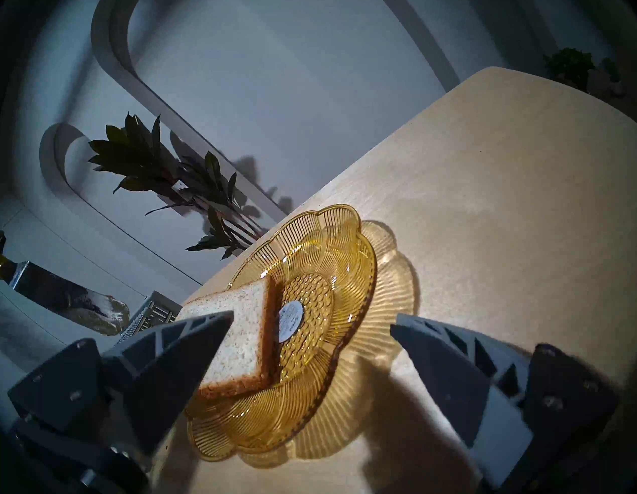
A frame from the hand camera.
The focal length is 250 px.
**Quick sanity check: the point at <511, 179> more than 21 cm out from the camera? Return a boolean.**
false

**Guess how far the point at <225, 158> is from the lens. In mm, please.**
It's roughly 1636 mm from the lens.

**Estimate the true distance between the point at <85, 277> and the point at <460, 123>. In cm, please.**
Roughly 296 cm in a straight line.

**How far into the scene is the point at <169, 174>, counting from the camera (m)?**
Maybe 1.39 m.

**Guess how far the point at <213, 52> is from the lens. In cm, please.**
Looks like 123 cm.

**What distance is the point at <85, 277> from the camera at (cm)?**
Roughly 197 cm from the viewpoint.

